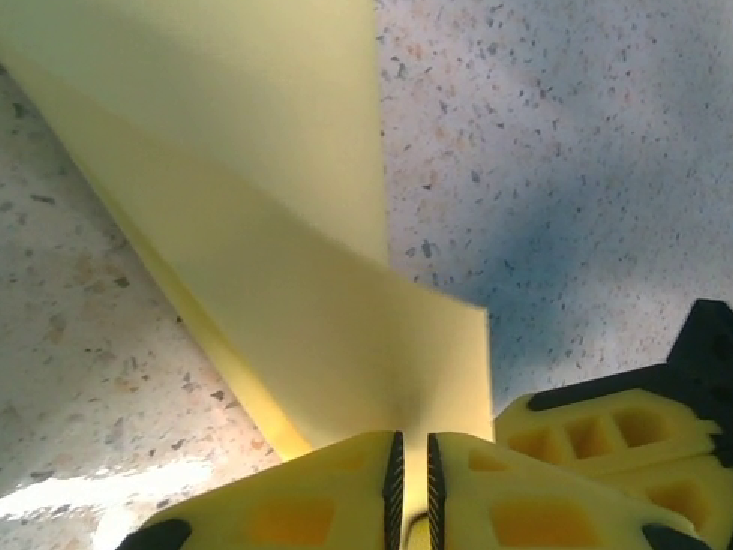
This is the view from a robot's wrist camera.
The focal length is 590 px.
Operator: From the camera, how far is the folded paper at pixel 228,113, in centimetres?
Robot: 10.4cm from the camera.
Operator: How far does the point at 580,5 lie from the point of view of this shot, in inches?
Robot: 7.1in.
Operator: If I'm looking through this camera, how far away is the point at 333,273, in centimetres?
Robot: 12.8cm or so.
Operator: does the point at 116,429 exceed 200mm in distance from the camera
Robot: nope
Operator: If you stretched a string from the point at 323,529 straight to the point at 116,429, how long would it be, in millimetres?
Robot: My estimate is 49mm.
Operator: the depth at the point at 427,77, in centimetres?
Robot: The point at 427,77 sits about 14.0cm away.
